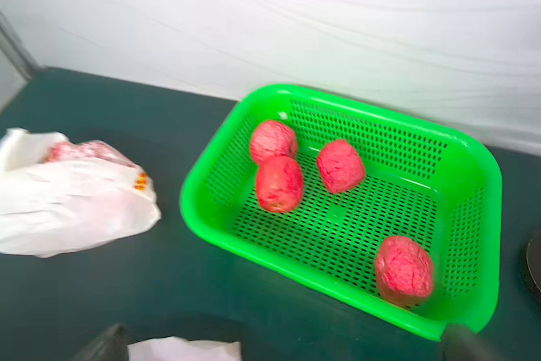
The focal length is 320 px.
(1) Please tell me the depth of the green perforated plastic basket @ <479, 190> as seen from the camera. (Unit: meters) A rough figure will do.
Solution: 0.42 m
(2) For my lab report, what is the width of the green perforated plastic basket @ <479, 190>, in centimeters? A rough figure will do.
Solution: 38 cm
